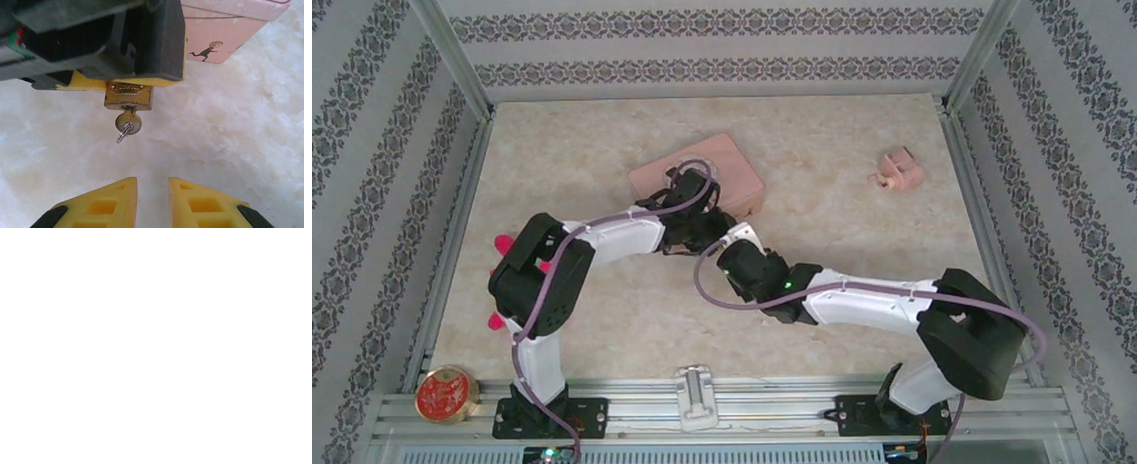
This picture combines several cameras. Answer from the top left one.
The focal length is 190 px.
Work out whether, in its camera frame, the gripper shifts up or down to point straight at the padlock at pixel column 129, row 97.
Up
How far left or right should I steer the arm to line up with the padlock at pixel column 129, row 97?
1.4 cm to the left
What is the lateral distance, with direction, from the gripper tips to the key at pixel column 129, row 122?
1.5 cm to the left
